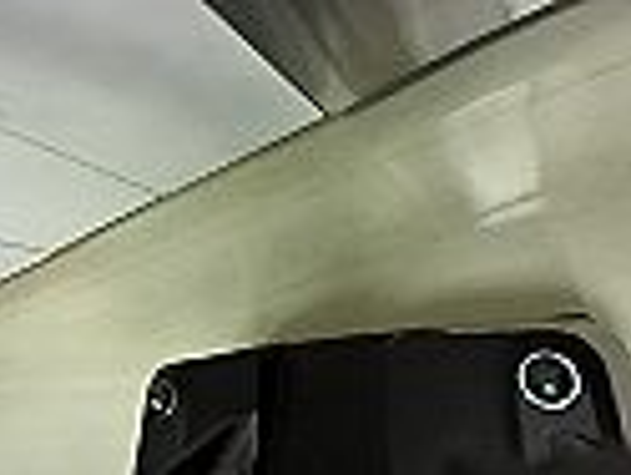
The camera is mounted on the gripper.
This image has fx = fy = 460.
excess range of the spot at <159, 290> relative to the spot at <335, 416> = 610 millimetres.
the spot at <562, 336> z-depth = 439 millimetres.
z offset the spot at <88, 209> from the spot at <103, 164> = 184 millimetres.
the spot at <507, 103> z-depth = 826 millimetres.
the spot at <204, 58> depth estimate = 739 millimetres.
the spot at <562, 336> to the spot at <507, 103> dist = 529 millimetres.
